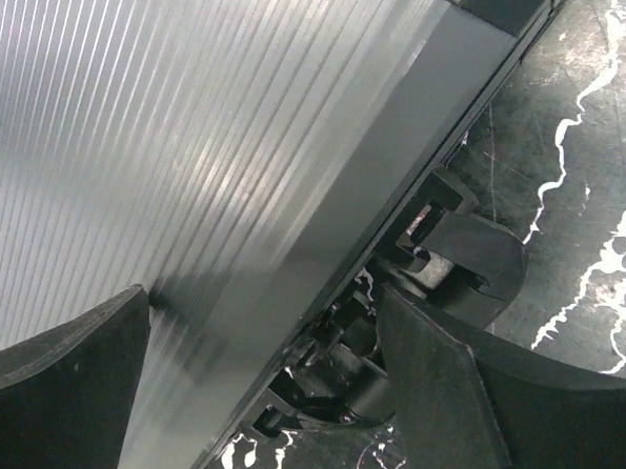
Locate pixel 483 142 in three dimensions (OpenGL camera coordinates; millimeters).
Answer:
(69, 37, -192)

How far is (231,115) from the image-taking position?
0.383 feet

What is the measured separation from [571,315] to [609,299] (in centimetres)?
1.5

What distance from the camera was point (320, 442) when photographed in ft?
0.89

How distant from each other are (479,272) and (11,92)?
184 mm

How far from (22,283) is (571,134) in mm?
226

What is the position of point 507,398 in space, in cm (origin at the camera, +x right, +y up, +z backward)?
(2.9, -2.4, -7.1)

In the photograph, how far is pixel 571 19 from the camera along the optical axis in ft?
0.56

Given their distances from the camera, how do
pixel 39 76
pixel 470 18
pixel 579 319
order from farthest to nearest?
pixel 579 319 → pixel 39 76 → pixel 470 18

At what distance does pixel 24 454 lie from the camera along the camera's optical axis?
67 millimetres

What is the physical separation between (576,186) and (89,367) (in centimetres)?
18.0

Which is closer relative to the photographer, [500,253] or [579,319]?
[500,253]

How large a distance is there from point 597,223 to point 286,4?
14.8 cm

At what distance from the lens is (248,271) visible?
0.12m

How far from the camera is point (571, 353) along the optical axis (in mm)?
201

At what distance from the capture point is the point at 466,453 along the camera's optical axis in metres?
0.09

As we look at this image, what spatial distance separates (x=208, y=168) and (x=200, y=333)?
0.05 meters

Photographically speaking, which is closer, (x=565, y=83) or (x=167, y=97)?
(x=167, y=97)

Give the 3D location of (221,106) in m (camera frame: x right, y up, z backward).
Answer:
(-0.024, 0.034, -0.118)

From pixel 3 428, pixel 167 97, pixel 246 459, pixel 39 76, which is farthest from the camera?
pixel 246 459

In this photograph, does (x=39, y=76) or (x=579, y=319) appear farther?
(x=579, y=319)

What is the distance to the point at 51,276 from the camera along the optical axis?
16.9cm

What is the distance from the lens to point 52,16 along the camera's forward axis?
137 millimetres
